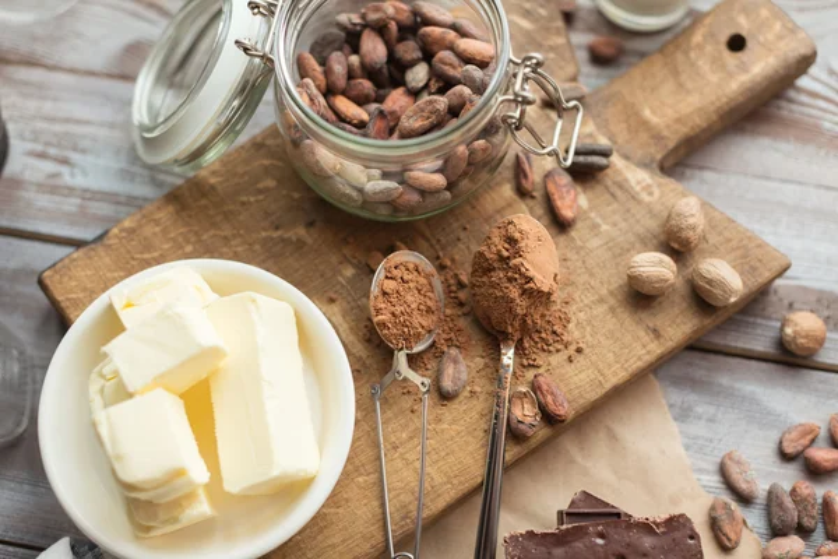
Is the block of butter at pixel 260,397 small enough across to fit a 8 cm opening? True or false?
true
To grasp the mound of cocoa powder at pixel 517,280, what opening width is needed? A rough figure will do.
3 cm
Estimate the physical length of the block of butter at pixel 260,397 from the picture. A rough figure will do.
7 cm
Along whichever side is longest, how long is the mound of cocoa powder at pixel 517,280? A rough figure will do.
5 cm
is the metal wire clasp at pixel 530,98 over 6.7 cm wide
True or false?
false
